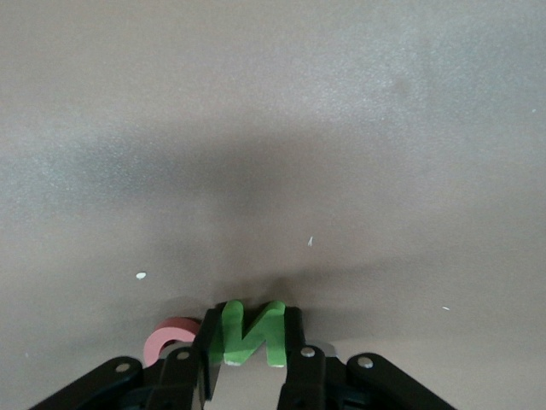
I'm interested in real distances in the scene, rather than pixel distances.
Query: Say how far the spot at pixel column 264, row 251 is from the spot at pixel column 55, row 385. No need to be exact. Write numbers in words.
Result: One hundred thirty-nine millimetres
Query: How far away from the viewer does the spot at pixel column 55, row 385 sit? No need to be exact. Write numbers in words.
Result: One hundred seventy-seven millimetres
Query: Work out how far the spot at pixel column 300, row 92 is from the spot at pixel column 443, row 20. No need to be exact. Write numbers in words.
Result: Sixty millimetres
Query: How far back from the lens is the spot at pixel column 418, row 100? No need to be exact. Write numbers in words.
Result: One hundred thirty-one millimetres
Query: Find the depth of the spot at pixel column 264, row 251. No need to be exact. Write numbers in words.
Result: One hundred fifty-one millimetres
